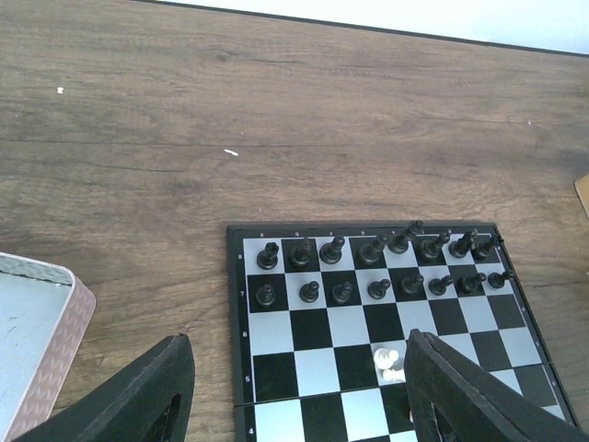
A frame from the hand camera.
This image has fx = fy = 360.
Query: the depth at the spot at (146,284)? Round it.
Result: 29 centimetres
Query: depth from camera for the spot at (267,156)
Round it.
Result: 38 centimetres
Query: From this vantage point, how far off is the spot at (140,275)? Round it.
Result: 29 centimetres
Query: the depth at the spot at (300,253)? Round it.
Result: 30 centimetres
